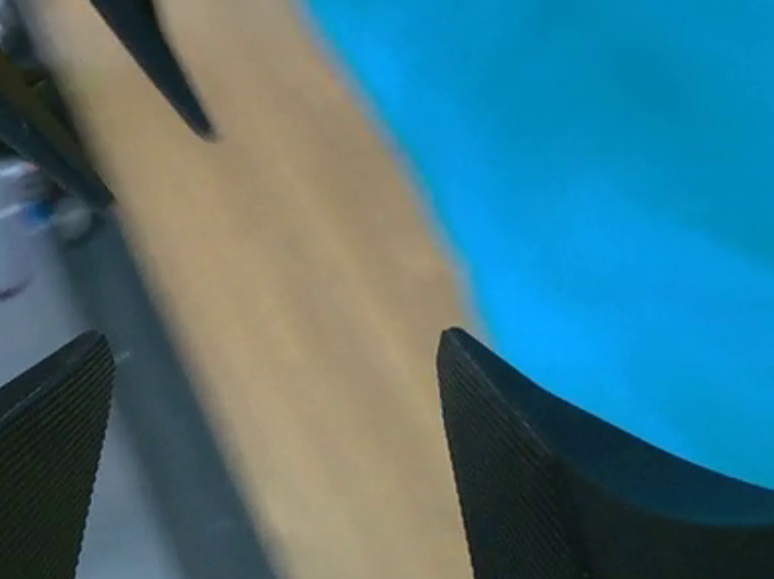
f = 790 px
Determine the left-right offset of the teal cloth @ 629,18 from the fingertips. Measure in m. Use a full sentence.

To line the gripper up with the teal cloth @ 629,18, it needs to move 0.089 m right.

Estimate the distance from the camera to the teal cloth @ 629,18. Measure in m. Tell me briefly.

The depth of the teal cloth @ 629,18 is 0.198 m.

